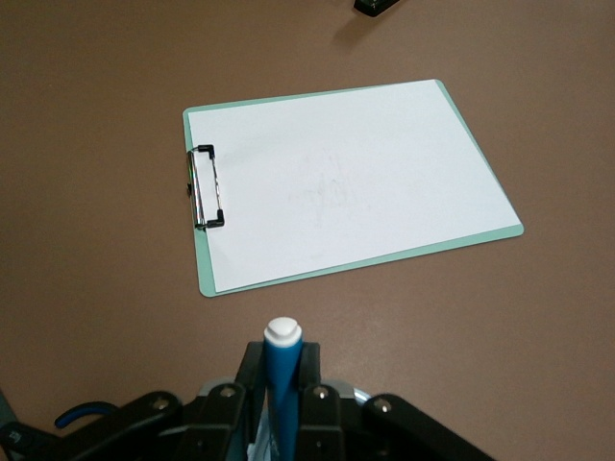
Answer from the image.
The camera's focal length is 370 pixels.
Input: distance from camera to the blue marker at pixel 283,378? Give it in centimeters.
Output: 14.5 cm
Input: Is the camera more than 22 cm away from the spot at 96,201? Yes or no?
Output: Yes
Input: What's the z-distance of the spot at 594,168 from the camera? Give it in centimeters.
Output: 40.4 cm
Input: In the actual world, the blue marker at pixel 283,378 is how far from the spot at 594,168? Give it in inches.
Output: 17.0 in
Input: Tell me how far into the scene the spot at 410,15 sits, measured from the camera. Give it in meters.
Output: 0.521 m
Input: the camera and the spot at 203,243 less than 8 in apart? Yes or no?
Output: No
